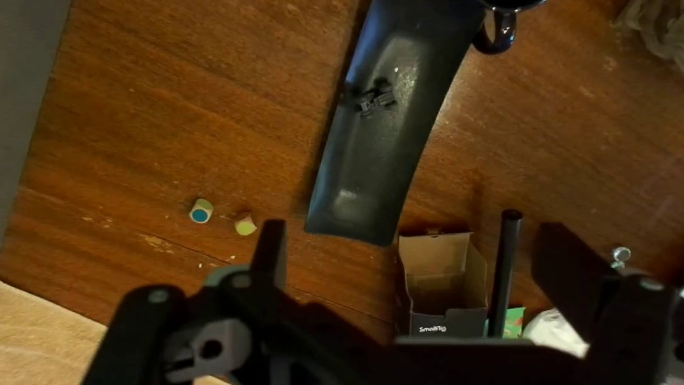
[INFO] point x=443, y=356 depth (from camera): 9.3 cm
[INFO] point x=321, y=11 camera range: 42.2 cm
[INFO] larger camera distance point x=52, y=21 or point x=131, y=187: Point x=52, y=21
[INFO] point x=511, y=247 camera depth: 50.7 cm
